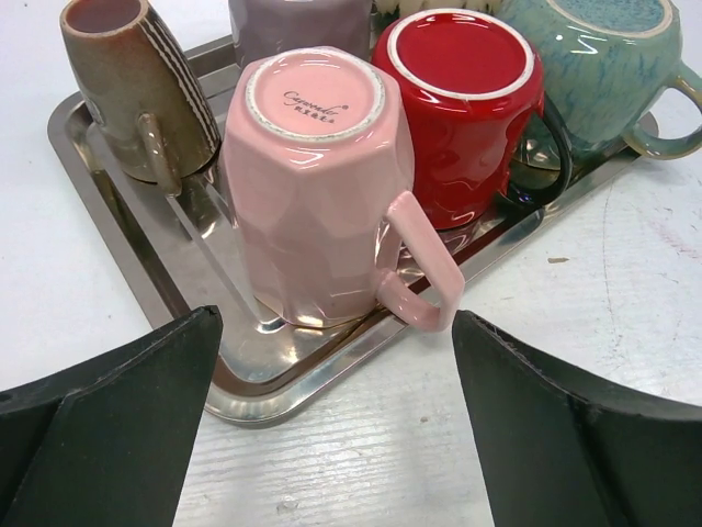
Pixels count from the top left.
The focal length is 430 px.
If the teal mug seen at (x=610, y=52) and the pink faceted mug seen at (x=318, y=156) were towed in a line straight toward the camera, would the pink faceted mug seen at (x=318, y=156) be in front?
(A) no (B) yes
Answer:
B
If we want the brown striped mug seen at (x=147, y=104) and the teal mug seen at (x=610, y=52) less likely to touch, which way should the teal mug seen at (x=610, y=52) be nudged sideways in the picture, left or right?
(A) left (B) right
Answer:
B
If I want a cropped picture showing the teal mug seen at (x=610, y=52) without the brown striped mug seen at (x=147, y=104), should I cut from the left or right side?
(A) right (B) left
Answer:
B
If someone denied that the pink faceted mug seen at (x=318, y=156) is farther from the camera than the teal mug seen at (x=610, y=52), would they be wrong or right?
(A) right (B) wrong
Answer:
A
